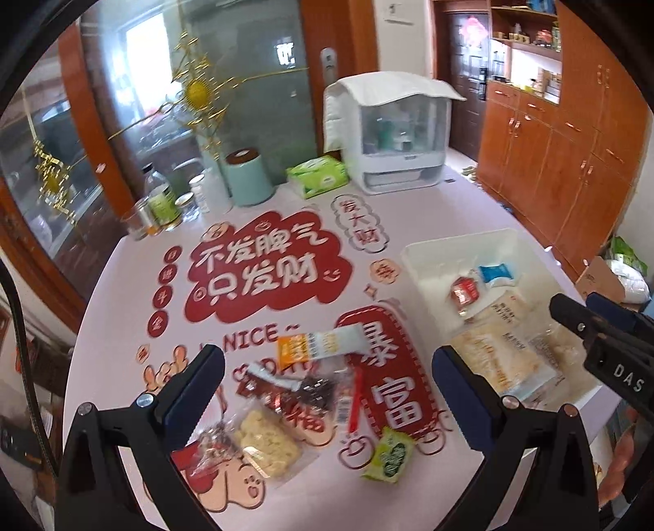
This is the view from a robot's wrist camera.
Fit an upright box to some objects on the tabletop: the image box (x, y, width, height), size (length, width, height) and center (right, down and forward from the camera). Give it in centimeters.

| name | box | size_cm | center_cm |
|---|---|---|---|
| clear bag of crackers | [226, 398, 92, 86] | [10.9, 6.6, 3.1] | [-7.2, 20.0, 23.3] |

